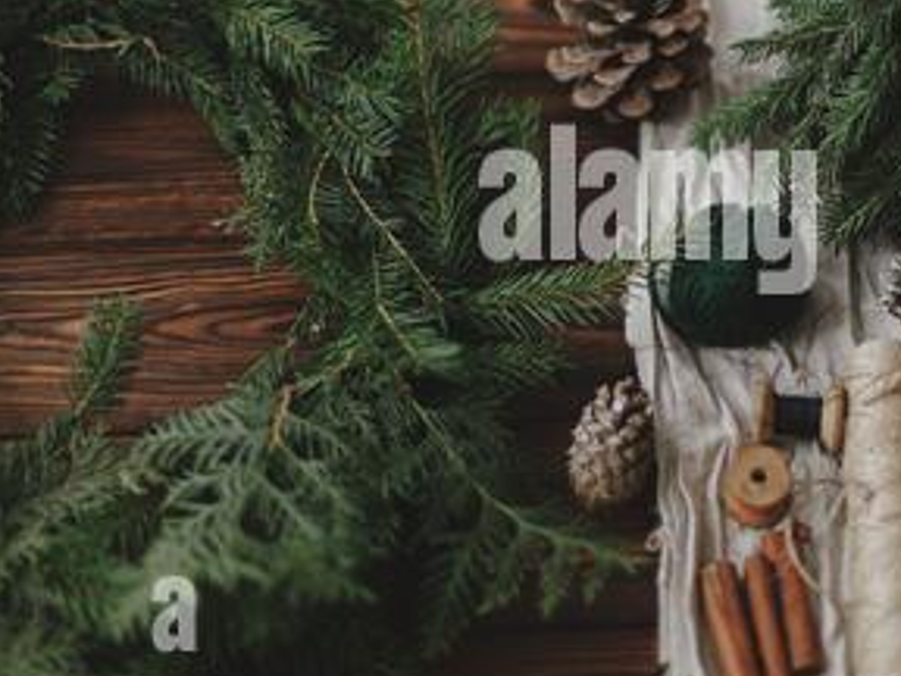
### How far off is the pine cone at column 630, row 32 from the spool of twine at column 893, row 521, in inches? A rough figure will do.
11 in.

